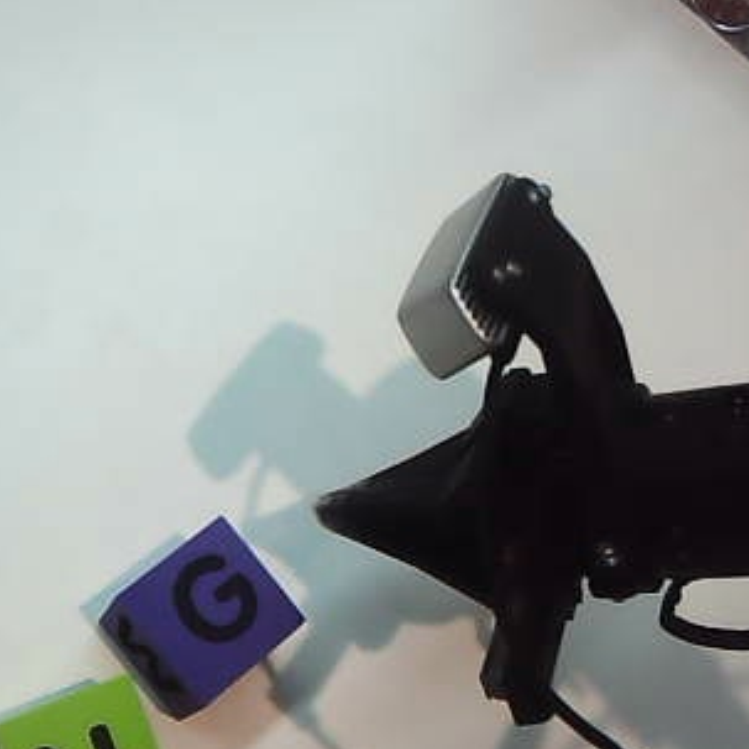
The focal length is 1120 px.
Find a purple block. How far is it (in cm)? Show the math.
Pixel: (203, 616)
Opposite edges: (155, 564), (243, 674)
Apparent size = √((243 − 155)² + (674 − 564)²) = 141 px
True size ≈ 5.0 cm
Distance from the camera = focal length × true size / apparent size = 1120 × 5.0 / 141 = 39.7 cm
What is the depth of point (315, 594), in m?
0.463
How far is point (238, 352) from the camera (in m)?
0.487
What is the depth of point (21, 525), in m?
0.443
